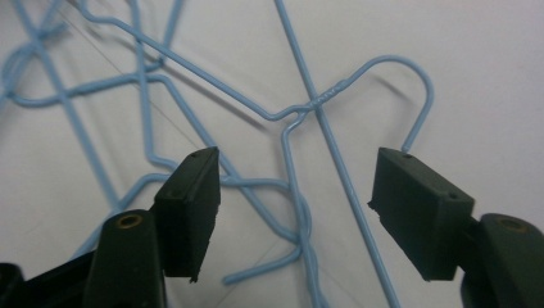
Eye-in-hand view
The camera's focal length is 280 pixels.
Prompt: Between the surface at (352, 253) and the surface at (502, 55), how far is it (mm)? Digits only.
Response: 193

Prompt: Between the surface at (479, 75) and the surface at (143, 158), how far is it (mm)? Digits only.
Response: 243

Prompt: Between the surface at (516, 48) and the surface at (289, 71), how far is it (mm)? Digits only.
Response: 180

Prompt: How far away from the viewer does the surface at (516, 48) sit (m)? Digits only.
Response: 0.215

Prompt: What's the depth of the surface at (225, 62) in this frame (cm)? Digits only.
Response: 19.8

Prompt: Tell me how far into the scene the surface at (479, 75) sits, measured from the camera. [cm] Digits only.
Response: 20.5

